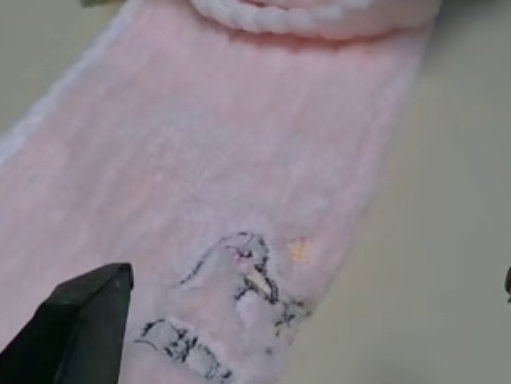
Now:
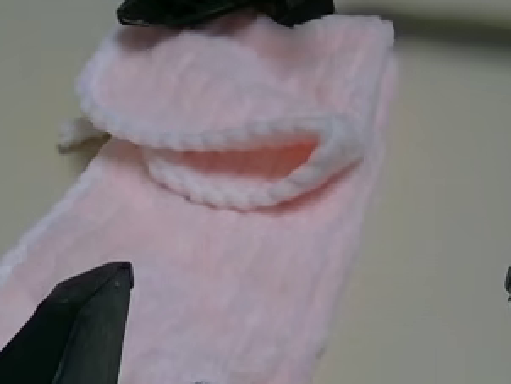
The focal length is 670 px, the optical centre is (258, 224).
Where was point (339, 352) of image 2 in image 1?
[388, 208]
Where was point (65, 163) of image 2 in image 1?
[91, 13]
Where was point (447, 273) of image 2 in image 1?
[504, 132]
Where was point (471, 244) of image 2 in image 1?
out of view
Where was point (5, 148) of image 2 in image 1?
out of view
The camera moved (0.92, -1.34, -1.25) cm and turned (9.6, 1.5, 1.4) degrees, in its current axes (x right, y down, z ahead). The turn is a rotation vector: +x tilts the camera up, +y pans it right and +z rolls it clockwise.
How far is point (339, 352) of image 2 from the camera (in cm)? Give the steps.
In image 1: (388, 208)
Lens distortion: small
Without the rotation = (388, 208) rotated by (-9.6, -1.5, -1.4) degrees = (372, 318)
Disparity in y = 318 - 352 = -34 px
Pixels from centre = 318 - 224 = 94 px
Depth = (focal length × move down - pixels from centre × move ahead) / disparity = (670 × (-1.34) - 94 × (-1.25)) / (-34) = (-897.8 - (-117.5)) / (-34) = -780.3 / (-34) = 22.9 cm
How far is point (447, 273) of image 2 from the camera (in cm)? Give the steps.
In image 1: (504, 132)
Lens distortion: small
Without the rotation = (504, 132) rotated by (-9.6, -1.5, -1.4) degrees = (481, 240)
Disparity in x = 481 - 447 = 34 px
Pixels from centre = 481 - 258 = 223 px
Depth = (focal length × move right - pixels from centre × move ahead) / disparity = (670 × 0.92 - 223 × (-1.25)) / 34 = (616.4 - (-278.75)) / 34 = 895.15 / 34 = 26.3 cm
